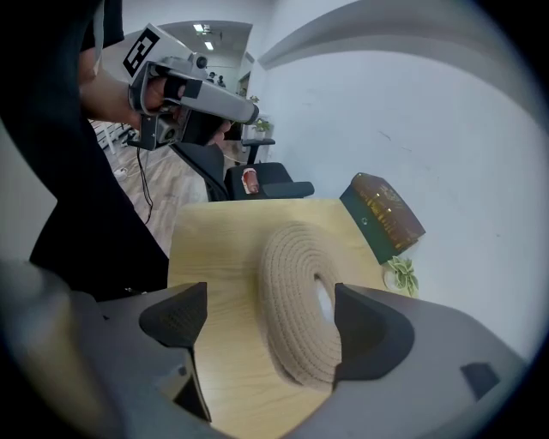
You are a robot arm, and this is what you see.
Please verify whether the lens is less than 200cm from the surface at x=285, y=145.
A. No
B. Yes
B
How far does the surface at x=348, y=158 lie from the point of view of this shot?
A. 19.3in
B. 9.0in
A
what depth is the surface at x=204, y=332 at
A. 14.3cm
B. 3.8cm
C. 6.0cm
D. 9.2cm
A
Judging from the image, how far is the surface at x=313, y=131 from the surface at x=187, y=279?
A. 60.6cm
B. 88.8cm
B
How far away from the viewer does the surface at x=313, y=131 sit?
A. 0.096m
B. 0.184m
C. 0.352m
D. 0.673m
D
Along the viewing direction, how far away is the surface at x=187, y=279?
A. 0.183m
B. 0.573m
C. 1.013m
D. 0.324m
A
